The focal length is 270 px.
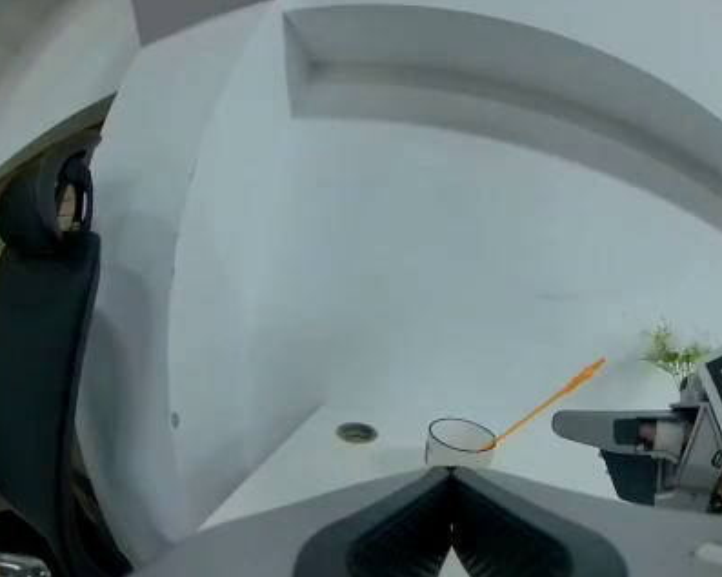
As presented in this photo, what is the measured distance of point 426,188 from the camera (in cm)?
49.8

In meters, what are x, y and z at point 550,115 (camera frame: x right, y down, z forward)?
(0.355, -0.379, 0.440)

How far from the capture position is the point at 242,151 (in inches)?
18.80

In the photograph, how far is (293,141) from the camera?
0.577 metres

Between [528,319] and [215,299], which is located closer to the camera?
[528,319]

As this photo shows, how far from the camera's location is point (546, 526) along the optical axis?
4.1 cm

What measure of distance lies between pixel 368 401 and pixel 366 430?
3.18 inches

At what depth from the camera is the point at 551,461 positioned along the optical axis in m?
0.316

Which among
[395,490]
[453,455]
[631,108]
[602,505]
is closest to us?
[602,505]

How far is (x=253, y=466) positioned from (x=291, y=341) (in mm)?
316

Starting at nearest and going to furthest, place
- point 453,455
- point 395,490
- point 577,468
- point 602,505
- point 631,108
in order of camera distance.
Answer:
point 602,505 → point 395,490 → point 453,455 → point 577,468 → point 631,108

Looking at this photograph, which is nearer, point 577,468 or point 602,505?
point 602,505

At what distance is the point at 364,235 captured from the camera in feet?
1.713

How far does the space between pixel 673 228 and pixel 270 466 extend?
34.08 inches

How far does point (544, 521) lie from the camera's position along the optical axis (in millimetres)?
44

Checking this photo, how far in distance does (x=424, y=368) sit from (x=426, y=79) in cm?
59.3

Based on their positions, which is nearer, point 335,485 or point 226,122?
point 335,485

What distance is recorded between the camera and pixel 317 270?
0.543 m

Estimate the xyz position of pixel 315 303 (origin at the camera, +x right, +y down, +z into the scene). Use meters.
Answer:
(-0.087, 0.027, 0.540)

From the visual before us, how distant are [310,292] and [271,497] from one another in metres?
0.358

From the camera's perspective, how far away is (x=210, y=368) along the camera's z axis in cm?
47.0

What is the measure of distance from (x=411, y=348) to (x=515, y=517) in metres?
0.443

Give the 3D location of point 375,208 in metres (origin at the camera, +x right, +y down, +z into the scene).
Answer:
(0.023, -0.150, 0.520)
